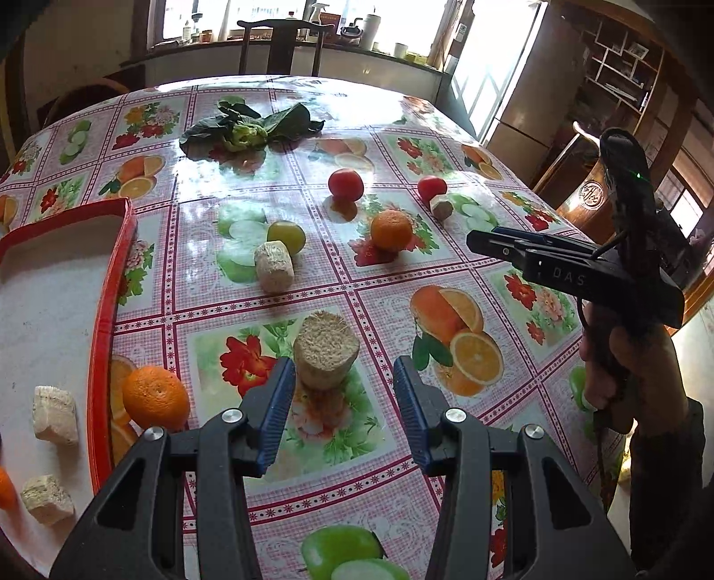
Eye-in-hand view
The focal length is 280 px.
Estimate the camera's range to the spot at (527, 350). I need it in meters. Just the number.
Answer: 0.192
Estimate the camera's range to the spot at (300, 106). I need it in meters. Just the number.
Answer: 0.287
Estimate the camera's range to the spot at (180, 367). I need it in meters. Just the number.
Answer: 0.134
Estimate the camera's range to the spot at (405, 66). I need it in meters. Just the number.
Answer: 1.188
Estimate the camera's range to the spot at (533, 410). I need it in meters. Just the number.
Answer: 0.159
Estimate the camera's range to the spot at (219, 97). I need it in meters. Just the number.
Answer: 0.300
